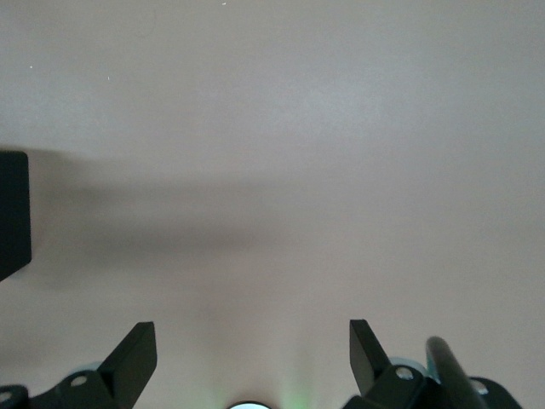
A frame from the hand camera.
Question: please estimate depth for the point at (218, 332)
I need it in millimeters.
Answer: Roughly 674mm.

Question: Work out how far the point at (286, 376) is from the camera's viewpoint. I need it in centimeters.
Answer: Maybe 69.1cm.

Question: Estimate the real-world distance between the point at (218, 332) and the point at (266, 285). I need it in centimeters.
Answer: Somewhere around 14.5cm.

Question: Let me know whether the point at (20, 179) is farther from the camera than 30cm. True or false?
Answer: True.

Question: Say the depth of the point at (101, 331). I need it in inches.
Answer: I'd say 26.8in.

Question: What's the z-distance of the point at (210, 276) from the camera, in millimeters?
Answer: Roughly 649mm from the viewpoint.

